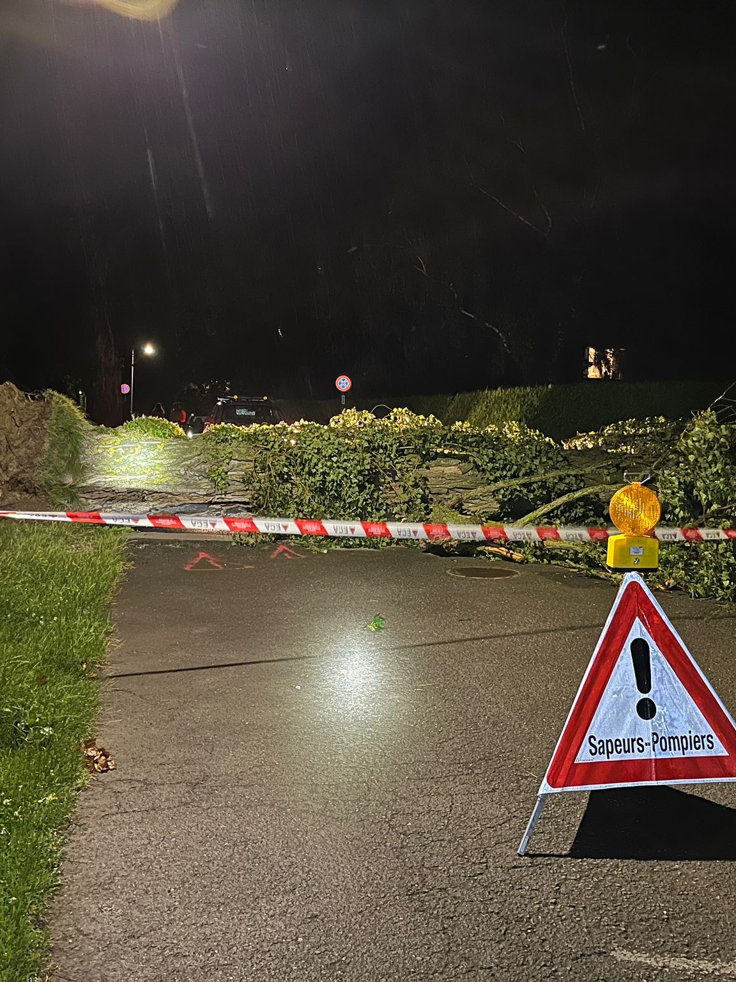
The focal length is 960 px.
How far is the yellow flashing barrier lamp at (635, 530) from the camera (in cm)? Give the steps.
Edge pixels: (636, 482), (632, 570)
Real size: about 39.8 cm
Size in the image = sqrt((636 - 632)^2 + (570 - 482)^2) = 88 px
Distance from the camera = focal length * real size / size in the image = 960 * 39.8 / 88 = 434.2 cm
